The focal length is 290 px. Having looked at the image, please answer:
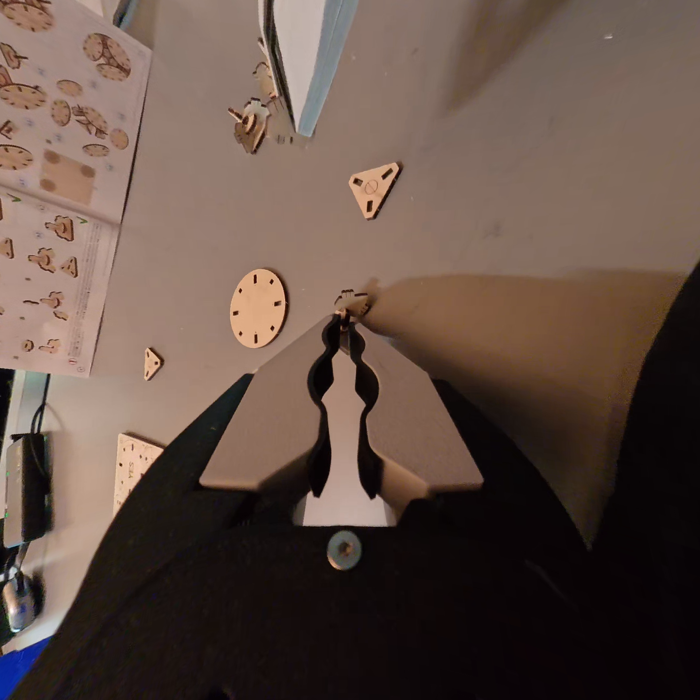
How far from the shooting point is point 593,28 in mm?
112

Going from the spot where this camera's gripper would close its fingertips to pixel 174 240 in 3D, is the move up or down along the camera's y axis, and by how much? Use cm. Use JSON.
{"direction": "up", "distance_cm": 8.3}

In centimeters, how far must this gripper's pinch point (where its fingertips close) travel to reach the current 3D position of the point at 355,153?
9.7

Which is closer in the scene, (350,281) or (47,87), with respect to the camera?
(350,281)

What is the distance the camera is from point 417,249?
0.143 meters

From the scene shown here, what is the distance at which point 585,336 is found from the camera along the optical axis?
4.22 inches

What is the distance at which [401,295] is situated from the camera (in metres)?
0.146

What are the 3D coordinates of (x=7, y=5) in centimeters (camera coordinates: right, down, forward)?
(-28.9, -29.1, 24.8)

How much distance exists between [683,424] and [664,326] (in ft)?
0.102

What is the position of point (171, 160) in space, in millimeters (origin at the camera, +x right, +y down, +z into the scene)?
(-165, -176, 272)

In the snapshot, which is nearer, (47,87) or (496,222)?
(496,222)

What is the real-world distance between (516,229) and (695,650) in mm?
135

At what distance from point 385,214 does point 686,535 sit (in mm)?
158

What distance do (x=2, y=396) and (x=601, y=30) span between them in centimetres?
243.2

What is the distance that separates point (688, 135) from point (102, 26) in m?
0.461

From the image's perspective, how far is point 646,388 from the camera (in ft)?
0.309

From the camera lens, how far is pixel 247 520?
6.0 cm

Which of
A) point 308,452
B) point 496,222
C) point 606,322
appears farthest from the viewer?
point 496,222

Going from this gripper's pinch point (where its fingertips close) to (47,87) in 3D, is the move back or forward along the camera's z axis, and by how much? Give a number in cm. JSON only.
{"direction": "forward", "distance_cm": 11.7}

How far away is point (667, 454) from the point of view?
8.5 centimetres

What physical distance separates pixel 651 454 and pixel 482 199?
11.0 centimetres

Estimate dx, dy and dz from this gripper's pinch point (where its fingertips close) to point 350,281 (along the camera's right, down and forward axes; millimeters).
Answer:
(0, -23, 9)

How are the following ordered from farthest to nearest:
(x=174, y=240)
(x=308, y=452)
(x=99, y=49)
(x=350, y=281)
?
1. (x=99, y=49)
2. (x=174, y=240)
3. (x=350, y=281)
4. (x=308, y=452)

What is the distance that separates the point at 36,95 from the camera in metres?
0.267

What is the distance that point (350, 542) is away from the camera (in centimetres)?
5.2

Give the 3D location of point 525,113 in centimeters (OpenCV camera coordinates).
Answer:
(7.3, -9.8, 12.2)

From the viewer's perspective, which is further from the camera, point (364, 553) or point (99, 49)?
point (99, 49)
